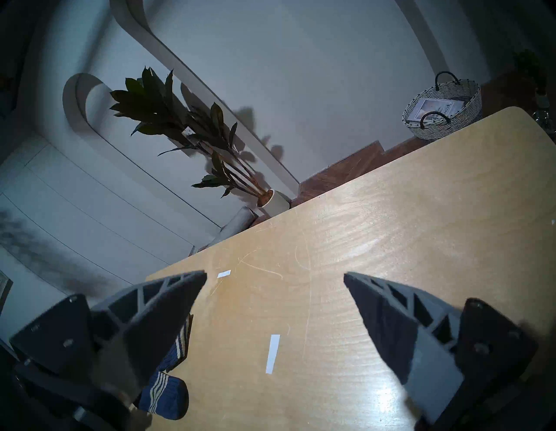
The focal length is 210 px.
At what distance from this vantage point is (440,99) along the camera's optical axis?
2.954 feet

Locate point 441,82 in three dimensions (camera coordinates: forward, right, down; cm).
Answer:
(103.7, 99.3, -79.0)

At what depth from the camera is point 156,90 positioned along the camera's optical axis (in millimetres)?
1241

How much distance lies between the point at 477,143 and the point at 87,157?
2903mm

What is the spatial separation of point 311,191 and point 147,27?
5.920 feet

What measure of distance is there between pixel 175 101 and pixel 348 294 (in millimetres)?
1694

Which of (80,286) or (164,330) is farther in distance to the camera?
(80,286)

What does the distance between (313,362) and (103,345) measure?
20.1 cm

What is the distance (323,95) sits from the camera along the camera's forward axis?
1.443 metres

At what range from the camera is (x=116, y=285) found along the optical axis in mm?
1998

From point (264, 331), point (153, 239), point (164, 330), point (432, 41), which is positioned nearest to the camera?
point (164, 330)

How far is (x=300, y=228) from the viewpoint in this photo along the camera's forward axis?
33.9 centimetres

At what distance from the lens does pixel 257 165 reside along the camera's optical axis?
1.775 metres

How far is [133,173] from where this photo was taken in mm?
2164

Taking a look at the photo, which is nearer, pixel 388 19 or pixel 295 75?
pixel 388 19

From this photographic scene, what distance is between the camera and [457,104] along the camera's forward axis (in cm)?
81.8

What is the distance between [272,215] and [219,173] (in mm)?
569

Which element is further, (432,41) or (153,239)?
(153,239)

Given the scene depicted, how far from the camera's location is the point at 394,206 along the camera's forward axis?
239mm

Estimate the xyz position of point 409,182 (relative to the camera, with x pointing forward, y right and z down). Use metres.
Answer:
(0.244, 0.164, -0.040)

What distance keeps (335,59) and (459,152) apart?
4.614 ft

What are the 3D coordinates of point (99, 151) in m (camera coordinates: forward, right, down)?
(1.931, -1.818, -0.658)

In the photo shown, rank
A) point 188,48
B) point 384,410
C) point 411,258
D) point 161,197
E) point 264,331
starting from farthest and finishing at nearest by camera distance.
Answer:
point 161,197
point 188,48
point 264,331
point 411,258
point 384,410
